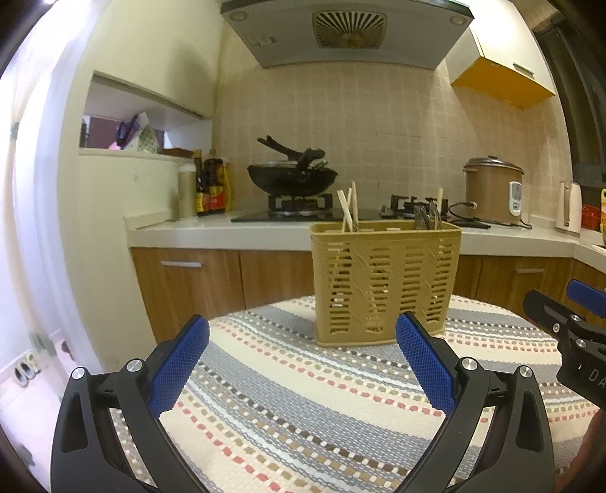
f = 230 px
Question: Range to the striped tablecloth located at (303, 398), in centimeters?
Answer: 19.9 centimeters.

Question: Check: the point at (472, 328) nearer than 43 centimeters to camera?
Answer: yep

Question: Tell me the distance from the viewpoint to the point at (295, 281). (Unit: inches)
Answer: Somewhere near 21.0 inches.

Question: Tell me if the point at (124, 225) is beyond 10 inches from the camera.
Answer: yep

